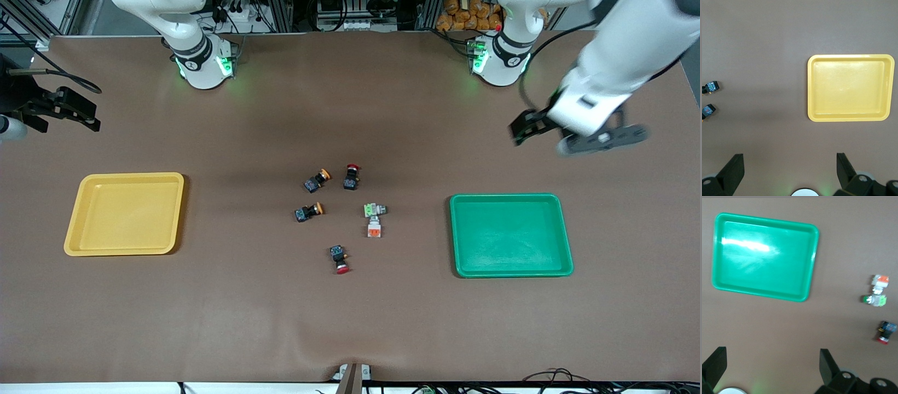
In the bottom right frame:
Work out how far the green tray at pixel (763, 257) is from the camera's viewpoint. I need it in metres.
About 0.543 m
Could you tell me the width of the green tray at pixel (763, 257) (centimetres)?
About 33.7 cm
